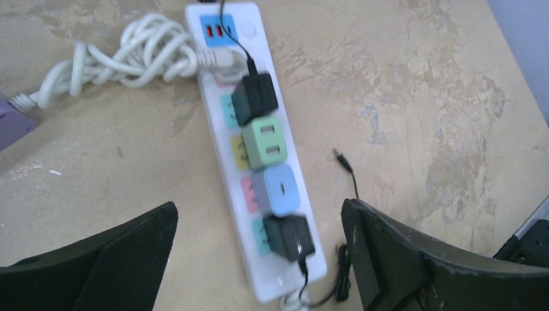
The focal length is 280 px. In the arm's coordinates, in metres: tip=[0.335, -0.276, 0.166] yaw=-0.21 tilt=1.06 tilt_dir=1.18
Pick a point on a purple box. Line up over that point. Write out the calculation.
Purple box: pixel (17, 126)
Spot straight below the gripper: (223, 207)
Error right in the picture ≈ -0.174 m
Error up in the picture ≈ 0.063 m
Picture right, in the arm's axes = (cos(yaw), sin(yaw)) = (cos(-0.21), sin(-0.21)) = (0.978, -0.208)
Picture up, in the arm's axes = (-sin(yaw), cos(yaw)) = (0.208, 0.978)
Move = error right × picture right + error up × picture up = -0.174 × (0.978, -0.208) + 0.063 × (0.208, 0.978) = (-0.157, 0.098) m
New position = tip + move = (0.335, -0.276) + (-0.157, 0.098) = (0.178, -0.178) m
Length of the move = √((-0.157)² + 0.098²) = 0.185 m
Lined up to begin with (within 0.02 m)? 0.185 ≥ 0.02, so no
